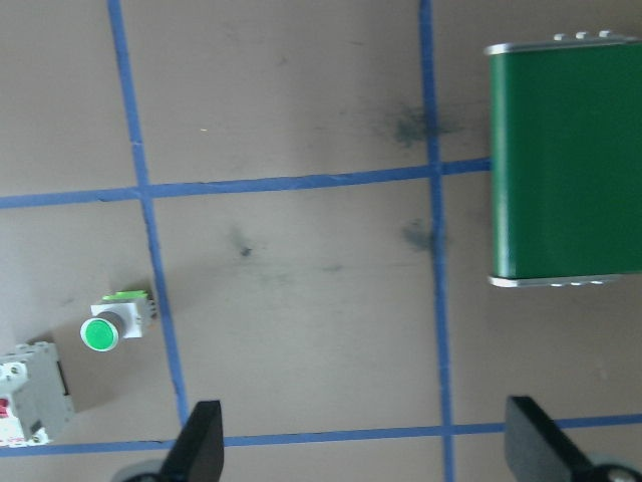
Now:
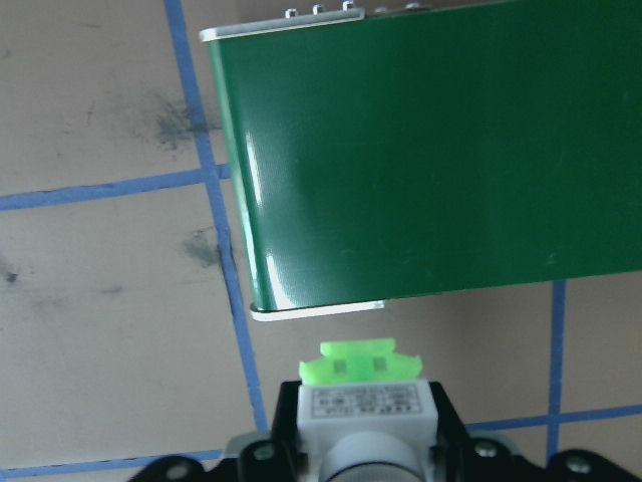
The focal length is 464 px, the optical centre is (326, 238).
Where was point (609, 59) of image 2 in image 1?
out of view
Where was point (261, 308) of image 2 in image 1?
[506, 275]
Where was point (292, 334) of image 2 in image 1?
[485, 318]
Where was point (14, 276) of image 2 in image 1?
[248, 251]
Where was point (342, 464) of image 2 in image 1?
out of view
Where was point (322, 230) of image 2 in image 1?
[568, 208]
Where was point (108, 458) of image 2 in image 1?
[296, 430]
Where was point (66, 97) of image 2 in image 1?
[325, 100]
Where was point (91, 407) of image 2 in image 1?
[291, 378]
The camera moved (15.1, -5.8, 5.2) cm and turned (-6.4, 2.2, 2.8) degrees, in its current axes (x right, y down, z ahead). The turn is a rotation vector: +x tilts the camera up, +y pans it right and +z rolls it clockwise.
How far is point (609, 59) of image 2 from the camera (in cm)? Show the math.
Same point in image 1: out of view, so can't triangulate
Estimated depth ≈ 23.4 cm
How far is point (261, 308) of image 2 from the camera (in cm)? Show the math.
Same point in image 1: (506, 275)
Lens distortion: small
Corrected for the turn = (506, 275) rotated by (6.4, -2.2, -2.8) degrees = (486, 215)
Shift in x = 486 - 261 = 225 px
Pixels from centre = 486 - 326 = 160 px
Depth = (focal length × move right - pixels from centre × move ahead) / shift = (464 × 15.1 - 160 × 5.2) / 225 = (7006.4 - 832) / 225 = 6174.4 / 225 = 27.4 cm
